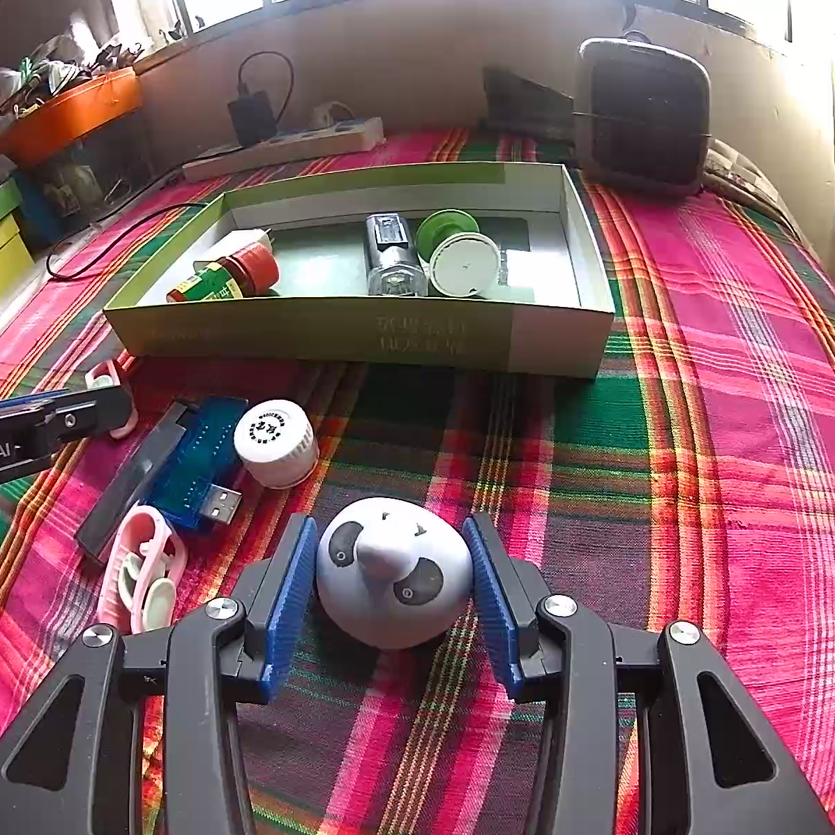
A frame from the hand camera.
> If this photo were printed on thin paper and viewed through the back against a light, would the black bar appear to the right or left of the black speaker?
Right
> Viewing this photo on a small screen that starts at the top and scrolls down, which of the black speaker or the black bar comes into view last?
The black bar
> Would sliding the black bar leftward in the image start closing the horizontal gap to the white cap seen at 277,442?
No
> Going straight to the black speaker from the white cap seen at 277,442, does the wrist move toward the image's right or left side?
Right
